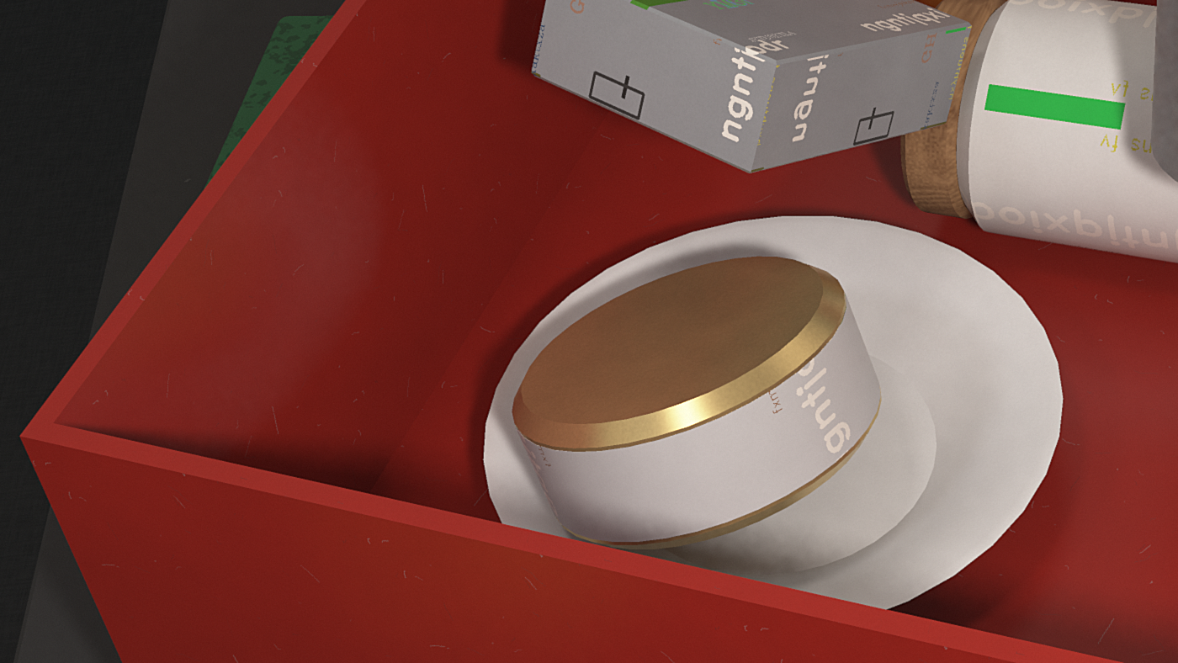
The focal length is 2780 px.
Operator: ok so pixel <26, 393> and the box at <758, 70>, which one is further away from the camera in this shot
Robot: Pixel <26, 393> is further away.
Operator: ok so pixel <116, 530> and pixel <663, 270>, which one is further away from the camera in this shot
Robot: Pixel <663, 270> is further away.
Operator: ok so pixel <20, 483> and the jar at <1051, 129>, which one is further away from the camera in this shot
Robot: Pixel <20, 483> is further away.
